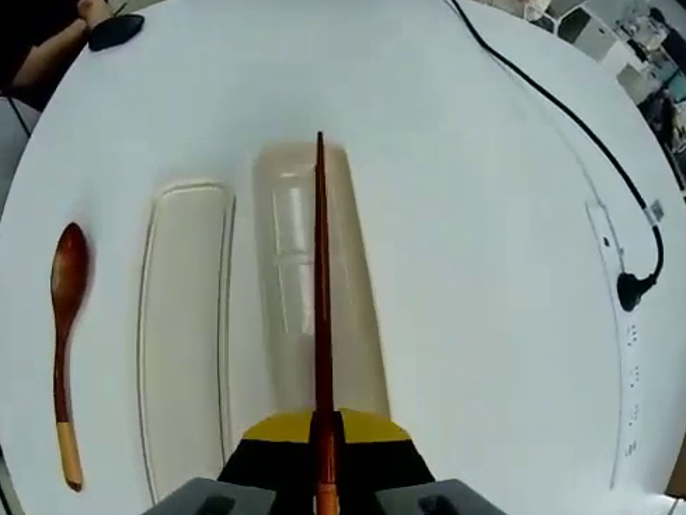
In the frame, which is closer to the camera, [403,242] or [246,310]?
[246,310]

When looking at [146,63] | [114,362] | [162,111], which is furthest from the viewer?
[146,63]

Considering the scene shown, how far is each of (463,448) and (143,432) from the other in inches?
7.26

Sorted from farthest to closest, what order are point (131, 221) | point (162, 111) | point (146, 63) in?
point (146, 63) → point (162, 111) → point (131, 221)

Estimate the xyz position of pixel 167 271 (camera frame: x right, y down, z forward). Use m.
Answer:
(-0.098, 0.007, 0.146)

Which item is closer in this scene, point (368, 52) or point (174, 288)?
point (174, 288)

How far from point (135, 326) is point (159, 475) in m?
0.089

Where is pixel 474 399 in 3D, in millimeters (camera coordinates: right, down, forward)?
(78, 80, 146)

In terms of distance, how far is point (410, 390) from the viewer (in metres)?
0.144

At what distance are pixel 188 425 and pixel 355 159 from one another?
0.187 m

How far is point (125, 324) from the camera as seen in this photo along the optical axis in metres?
0.134

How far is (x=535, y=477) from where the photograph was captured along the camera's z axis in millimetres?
132

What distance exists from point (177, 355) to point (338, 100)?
8.03 inches

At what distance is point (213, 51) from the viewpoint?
0.217 meters

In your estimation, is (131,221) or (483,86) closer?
(131,221)

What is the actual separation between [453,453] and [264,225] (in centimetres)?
17.2

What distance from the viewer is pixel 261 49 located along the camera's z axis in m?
0.221

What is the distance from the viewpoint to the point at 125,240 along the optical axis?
0.492 feet

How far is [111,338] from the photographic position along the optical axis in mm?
130

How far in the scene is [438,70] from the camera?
237mm

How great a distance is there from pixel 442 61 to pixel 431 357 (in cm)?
28.0

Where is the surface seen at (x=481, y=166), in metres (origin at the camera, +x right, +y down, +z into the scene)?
(0.105, -0.070, 0.200)

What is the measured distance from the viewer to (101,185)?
160mm
